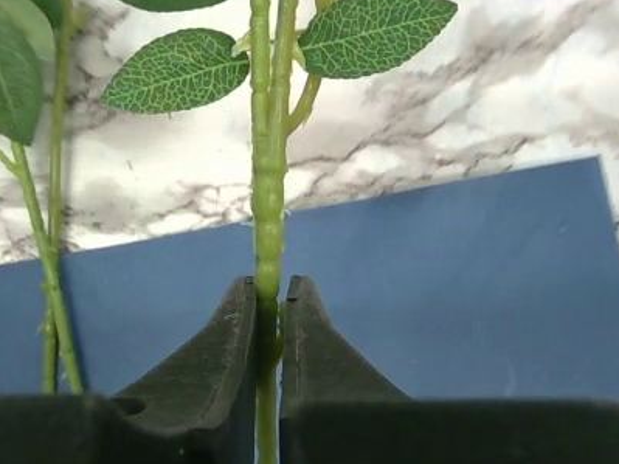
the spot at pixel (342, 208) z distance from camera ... 10.9 in
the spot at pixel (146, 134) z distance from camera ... 10.9 in
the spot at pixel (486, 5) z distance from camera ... 11.5 in
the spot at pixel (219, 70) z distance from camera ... 5.3 in
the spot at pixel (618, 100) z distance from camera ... 11.4 in
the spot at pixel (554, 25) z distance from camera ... 11.5 in
